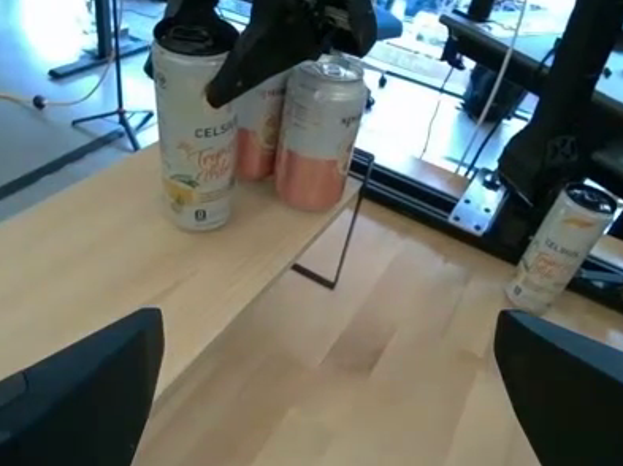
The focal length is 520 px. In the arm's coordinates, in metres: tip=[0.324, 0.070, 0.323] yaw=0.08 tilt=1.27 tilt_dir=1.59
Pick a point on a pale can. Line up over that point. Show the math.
Pale can: at (192, 46)
Where the gripper would land: below the picture
Gap right in the picture ≈ -0.062 m
Gap up in the picture ≈ 0.259 m
Picture right, in the arm's axes = (cos(yaw), sin(yaw)) = (cos(0.08), sin(0.08)) = (0.997, 0.080)
Picture up, in the arm's axes = (-sin(yaw), cos(yaw)) = (-0.080, 0.997)
Move = gap right × picture right + gap up × picture up = -0.062 × (0.997, 0.080) + 0.259 × (-0.080, 0.997) = (-0.083, 0.253) m
Target = tip + move = (0.324, 0.070) + (-0.083, 0.253) = (0.241, 0.323) m
Distance to move = √((-0.083)² + 0.253²) = 0.266 m
Lined up already (within 0.02 m)? 0.266 ≥ 0.02, so no
